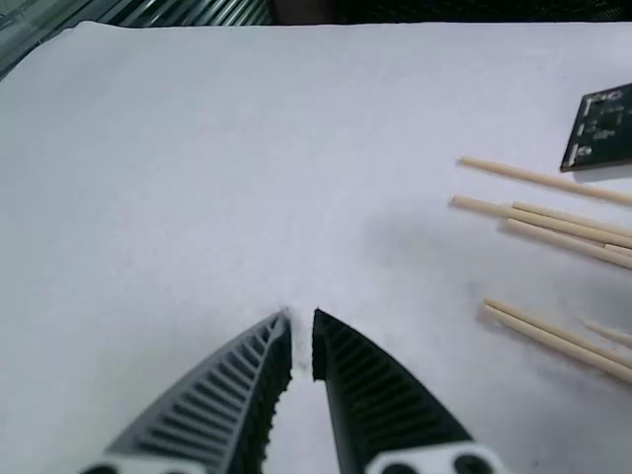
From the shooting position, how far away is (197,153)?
34.4 cm

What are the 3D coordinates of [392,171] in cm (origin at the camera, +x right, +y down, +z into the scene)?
(5.2, -4.5, 30.3)

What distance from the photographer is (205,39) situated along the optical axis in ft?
1.507

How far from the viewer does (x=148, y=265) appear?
0.923 feet

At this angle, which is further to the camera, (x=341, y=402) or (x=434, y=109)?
(x=434, y=109)

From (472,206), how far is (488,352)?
9.4 cm

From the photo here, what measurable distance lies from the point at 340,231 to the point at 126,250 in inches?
5.52

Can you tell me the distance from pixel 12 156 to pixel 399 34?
1.167 ft

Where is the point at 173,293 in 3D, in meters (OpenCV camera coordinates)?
(-0.085, 0.033, 0.265)

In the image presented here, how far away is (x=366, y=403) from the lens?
9.6 cm

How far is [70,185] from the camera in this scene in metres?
0.342

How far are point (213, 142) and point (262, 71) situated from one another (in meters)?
0.100

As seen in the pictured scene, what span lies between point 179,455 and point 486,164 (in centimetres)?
26.6

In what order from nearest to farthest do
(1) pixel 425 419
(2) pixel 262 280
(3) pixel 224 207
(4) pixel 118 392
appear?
1. (1) pixel 425 419
2. (4) pixel 118 392
3. (2) pixel 262 280
4. (3) pixel 224 207

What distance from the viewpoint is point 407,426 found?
3.45 inches

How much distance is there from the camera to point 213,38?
45.9 centimetres

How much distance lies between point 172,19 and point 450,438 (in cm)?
80.8

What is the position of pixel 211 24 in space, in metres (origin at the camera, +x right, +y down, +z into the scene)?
(-0.196, -0.400, 0.838)

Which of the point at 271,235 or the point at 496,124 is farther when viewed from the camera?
the point at 496,124

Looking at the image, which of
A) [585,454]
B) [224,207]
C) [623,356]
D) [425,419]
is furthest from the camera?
[224,207]

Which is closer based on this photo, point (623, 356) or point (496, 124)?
point (623, 356)

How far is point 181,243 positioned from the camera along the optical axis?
0.290 metres

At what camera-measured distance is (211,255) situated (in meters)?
0.280
